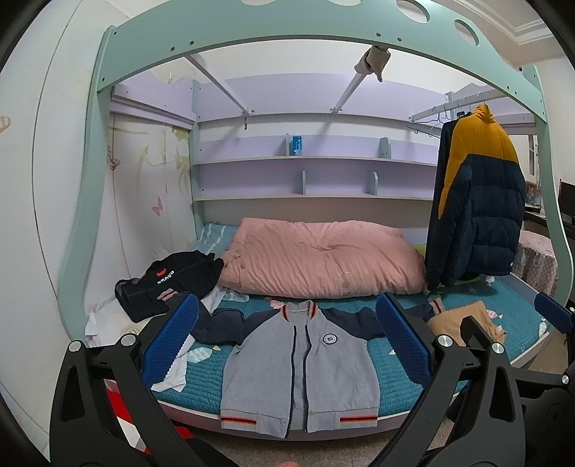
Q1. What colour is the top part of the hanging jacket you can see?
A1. It is mustard yellow.

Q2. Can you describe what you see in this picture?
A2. Your black gripper is in front of a bed with clothes and bedding laid out on it, under a pale green frame with lilac shelves and a jacket hanging on the right.

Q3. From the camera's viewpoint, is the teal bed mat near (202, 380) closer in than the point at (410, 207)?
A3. Yes.

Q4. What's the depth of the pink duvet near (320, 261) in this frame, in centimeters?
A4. 92.7cm.

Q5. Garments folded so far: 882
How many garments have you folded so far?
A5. 882 garments

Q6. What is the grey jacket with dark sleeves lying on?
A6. The bed

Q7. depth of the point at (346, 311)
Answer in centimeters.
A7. 85.4cm.

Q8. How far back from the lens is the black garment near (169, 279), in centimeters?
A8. 83.7cm.

